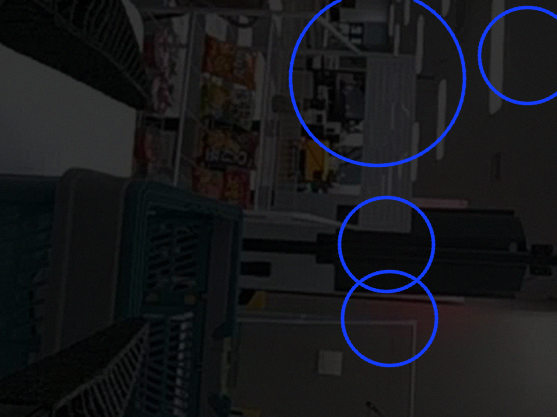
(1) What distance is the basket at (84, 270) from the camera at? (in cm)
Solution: 29
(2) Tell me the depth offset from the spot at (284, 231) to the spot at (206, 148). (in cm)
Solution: -74
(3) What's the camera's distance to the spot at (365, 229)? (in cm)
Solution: 155
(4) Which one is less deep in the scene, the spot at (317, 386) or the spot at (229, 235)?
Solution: spot at (229, 235)
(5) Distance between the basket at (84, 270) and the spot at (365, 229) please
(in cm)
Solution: 134
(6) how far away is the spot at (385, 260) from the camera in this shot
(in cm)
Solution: 153
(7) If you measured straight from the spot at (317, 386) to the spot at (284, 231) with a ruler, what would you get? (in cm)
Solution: 85
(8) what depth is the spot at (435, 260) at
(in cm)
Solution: 149
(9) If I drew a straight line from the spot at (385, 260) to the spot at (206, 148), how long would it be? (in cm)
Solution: 78
